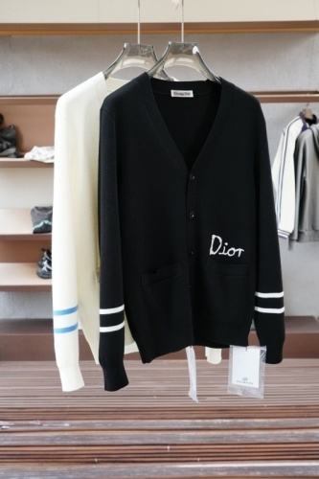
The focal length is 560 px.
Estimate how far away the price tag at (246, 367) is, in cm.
146.6
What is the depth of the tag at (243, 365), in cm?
146.6
